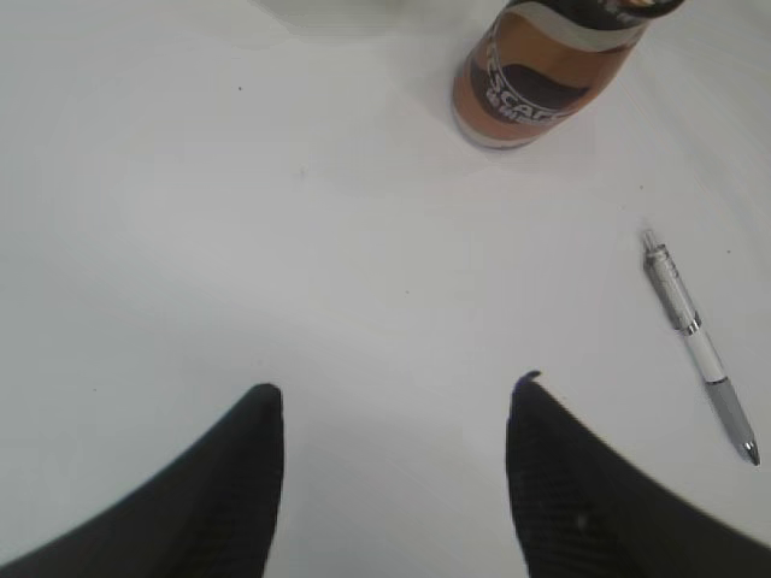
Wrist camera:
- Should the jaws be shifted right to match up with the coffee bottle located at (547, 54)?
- yes
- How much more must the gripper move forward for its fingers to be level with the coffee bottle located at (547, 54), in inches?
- 6.1 inches
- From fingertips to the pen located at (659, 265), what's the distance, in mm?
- 270 millimeters
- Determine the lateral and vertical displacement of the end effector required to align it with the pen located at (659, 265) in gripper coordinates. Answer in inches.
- 6.0 inches to the right, 1.9 inches down
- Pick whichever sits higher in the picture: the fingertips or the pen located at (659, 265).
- the pen located at (659, 265)
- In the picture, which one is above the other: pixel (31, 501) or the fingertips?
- the fingertips
